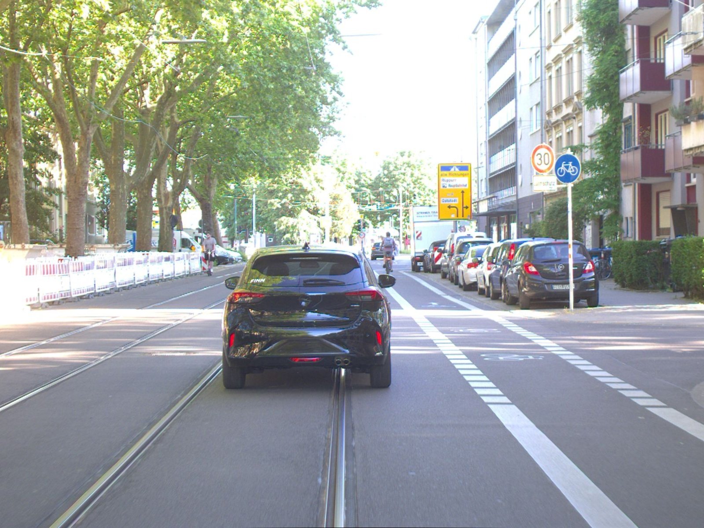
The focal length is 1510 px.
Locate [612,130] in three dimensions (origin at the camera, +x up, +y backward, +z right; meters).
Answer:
(5.06, -57.17, 9.91)

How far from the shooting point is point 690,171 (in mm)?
49491

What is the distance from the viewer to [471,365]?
58.3 feet

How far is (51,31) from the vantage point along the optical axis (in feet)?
150

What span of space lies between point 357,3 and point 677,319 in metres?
50.5

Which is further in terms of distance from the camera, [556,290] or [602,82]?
[602,82]

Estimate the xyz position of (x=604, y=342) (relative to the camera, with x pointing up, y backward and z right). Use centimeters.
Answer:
(-111, -2129, 356)

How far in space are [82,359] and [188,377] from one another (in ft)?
10.5

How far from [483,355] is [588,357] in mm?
1322

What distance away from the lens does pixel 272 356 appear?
14.2 metres

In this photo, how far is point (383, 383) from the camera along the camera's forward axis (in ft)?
48.4

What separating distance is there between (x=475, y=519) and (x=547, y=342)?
13407 mm

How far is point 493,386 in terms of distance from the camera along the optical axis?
1543 cm

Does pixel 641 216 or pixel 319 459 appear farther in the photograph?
pixel 641 216

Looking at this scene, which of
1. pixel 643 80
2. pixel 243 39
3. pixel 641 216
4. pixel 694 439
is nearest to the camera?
pixel 694 439

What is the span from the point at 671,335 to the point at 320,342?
997 cm

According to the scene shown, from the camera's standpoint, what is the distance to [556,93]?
79.2 meters

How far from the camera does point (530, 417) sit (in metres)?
12.9

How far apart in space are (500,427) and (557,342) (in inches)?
364

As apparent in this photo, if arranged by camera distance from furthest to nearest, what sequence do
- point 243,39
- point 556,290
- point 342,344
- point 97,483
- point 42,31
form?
1. point 243,39
2. point 42,31
3. point 556,290
4. point 342,344
5. point 97,483

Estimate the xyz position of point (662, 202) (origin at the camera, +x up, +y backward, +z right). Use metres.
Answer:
(2.19, -53.57, 11.04)

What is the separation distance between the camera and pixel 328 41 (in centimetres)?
6944

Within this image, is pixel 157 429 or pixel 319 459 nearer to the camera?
pixel 319 459
